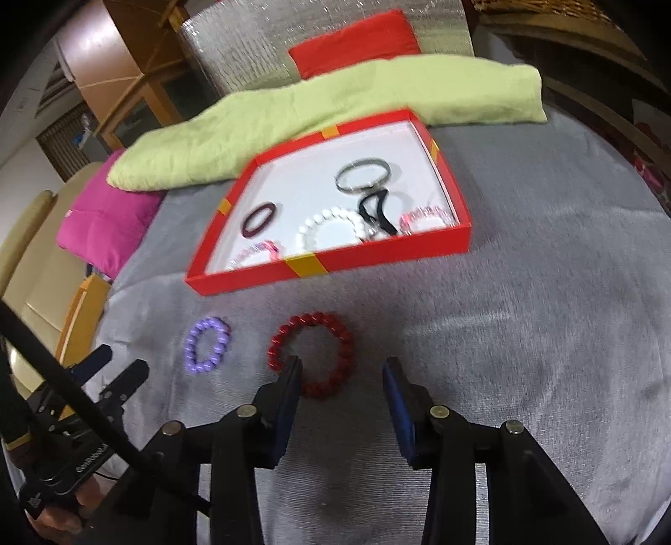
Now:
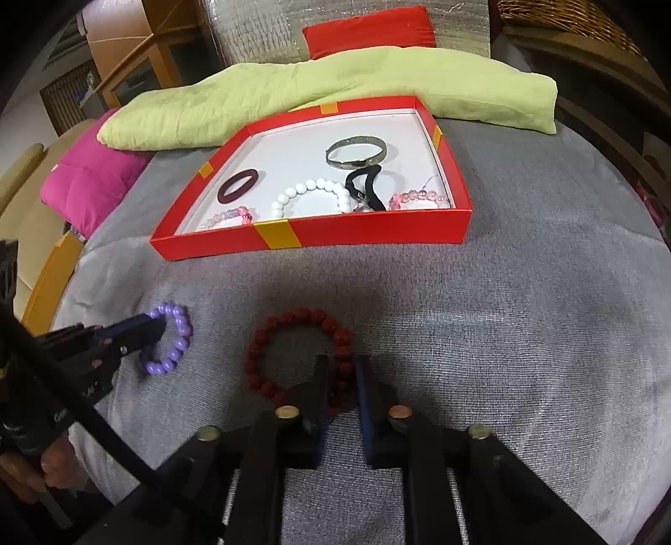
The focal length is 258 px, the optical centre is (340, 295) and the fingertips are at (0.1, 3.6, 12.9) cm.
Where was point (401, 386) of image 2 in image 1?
[427, 384]
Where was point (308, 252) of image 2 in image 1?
[334, 277]
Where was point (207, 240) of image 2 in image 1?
[241, 276]
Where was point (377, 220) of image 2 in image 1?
[392, 245]
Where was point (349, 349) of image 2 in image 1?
[378, 358]
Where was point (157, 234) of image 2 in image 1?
[191, 273]
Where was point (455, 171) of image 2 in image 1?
[454, 187]
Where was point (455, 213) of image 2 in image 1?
[459, 229]
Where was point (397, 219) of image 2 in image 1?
[410, 241]
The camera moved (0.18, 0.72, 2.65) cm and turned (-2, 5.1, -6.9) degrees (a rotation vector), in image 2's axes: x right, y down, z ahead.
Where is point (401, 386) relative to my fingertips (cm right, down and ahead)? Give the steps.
In image 1: (427, 384)
Lens distortion: too large to triangulate
Depth by eye ≈ 11.8 cm
Right of the camera ≈ 3.0 cm
Down from the camera ≈ 4.5 cm
From the fingertips = (right, down, depth) − fingertips = (3.0, 4.5, 11.8) − (0.1, 3.6, 12.9) = (2.9, 0.9, -1.1) cm
If I closed now, would that point be between the fingertips? maybe
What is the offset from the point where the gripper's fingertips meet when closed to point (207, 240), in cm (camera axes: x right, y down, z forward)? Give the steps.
In image 1: (241, 276)
Lens distortion: too large to triangulate
Depth by eye ≈ 18.0 cm
Right of the camera ≈ -10.4 cm
Down from the camera ≈ -4.3 cm
From the fingertips = (right, down, depth) − fingertips = (-10.4, -4.3, 18.0) − (0.1, 3.6, 12.9) = (-10.5, -7.9, 5.1) cm
If I closed now, would that point be between the fingertips? no
